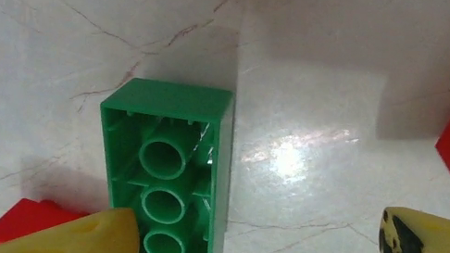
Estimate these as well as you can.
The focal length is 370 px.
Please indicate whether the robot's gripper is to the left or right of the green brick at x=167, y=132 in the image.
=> right
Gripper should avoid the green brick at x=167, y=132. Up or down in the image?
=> down
